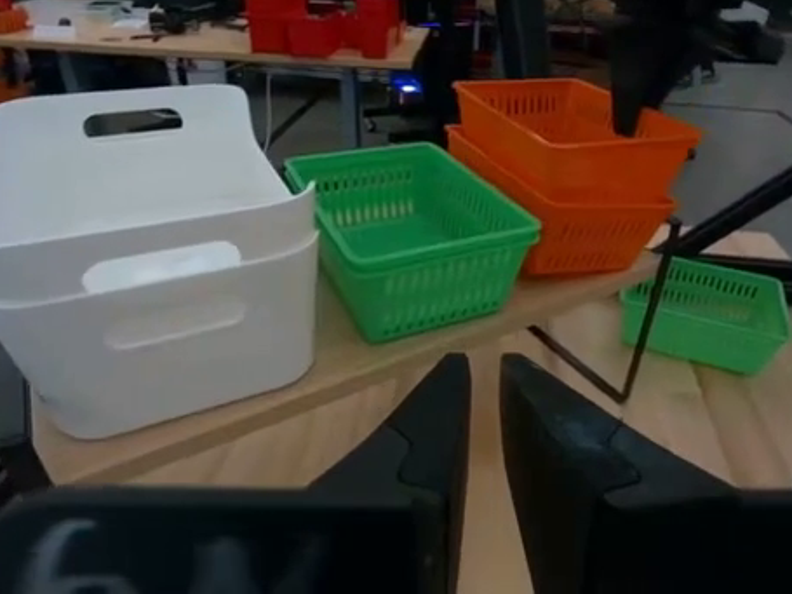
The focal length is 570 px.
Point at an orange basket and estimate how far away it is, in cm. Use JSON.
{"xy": [563, 166], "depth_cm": 33.0}
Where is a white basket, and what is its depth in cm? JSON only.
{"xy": [136, 356], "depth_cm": 23.4}
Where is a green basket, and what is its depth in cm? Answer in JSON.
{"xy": [415, 251], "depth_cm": 28.5}
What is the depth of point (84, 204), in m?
0.35
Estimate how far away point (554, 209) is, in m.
0.34
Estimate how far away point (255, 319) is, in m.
0.25
